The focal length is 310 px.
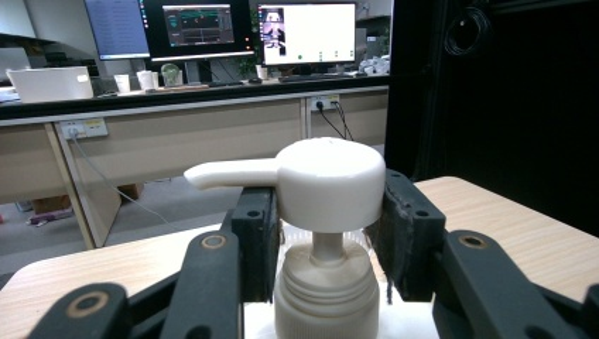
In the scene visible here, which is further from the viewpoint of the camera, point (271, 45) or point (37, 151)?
point (271, 45)

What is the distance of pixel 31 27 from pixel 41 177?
5260 mm

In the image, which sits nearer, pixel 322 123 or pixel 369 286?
pixel 369 286

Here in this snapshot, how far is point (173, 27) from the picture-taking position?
1676 mm

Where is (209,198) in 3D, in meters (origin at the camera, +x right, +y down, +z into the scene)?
(-0.612, 0.194, 2.090)

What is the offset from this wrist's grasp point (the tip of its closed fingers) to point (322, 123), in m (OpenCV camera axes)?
(0.122, -0.272, 1.640)

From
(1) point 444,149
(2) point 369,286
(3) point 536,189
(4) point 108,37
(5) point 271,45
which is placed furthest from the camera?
(4) point 108,37

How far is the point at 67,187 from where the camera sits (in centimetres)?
142.2

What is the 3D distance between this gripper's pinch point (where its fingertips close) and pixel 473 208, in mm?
532

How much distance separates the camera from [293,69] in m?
1.91

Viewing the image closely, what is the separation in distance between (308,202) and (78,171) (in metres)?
1.69

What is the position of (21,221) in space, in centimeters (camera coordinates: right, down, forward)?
(-173.0, 31.8, 189.7)

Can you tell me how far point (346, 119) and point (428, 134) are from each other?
0.51m

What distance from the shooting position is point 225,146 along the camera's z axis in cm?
162.4

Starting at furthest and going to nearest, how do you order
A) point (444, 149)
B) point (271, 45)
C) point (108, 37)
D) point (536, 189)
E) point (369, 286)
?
point (108, 37) > point (271, 45) > point (444, 149) > point (536, 189) > point (369, 286)

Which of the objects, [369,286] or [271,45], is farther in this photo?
[271,45]

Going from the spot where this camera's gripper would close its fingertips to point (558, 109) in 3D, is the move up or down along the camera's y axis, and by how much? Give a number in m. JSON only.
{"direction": "up", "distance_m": 0.210}

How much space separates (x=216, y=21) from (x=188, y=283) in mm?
1945

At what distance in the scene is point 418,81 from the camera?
4.432 feet

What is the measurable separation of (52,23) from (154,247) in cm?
639.0

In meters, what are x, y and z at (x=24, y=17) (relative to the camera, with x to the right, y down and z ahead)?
(-4.362, -2.418, 4.850)

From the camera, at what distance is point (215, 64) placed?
6.263ft

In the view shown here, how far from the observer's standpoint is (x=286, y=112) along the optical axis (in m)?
1.67

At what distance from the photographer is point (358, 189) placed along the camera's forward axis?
82 mm

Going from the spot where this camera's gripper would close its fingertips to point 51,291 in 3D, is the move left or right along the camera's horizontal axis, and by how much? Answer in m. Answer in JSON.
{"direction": "left", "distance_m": 0.329}

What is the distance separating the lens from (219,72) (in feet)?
6.43

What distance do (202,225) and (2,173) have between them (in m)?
0.92
